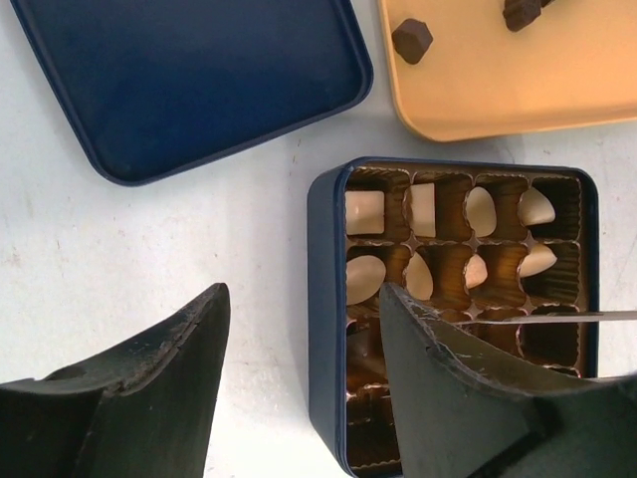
Could you tell me how far apart pixel (244, 78) and pixel (628, 231) really are (mm)? Tell me briefly.
Going straight from pixel (244, 78) to pixel (628, 231) covers 346 mm.
What distance separates pixel (628, 231) from the camera (mm)? Tell me briefly.
The z-distance from the camera to pixel (628, 231) is 373 mm.
Given pixel (78, 411) and pixel (244, 78), return the one closer to the camera. Answer in a sentence.
Of pixel (78, 411) and pixel (244, 78), nearest the camera position is pixel (78, 411).
What is the depth value of pixel (371, 286) (mm)? Tell me briefly.
The camera's distance to pixel (371, 286) comes out to 276 mm.
Which is more close to camera, pixel (461, 314) or pixel (587, 54)? Answer in a sentence.
Between pixel (461, 314) and pixel (587, 54), the one closer to the camera is pixel (461, 314).
From where this photo was taken, how far away is pixel (66, 406) (mm)? Tell me briefly.
Pixel (66, 406) sits 48 mm from the camera.
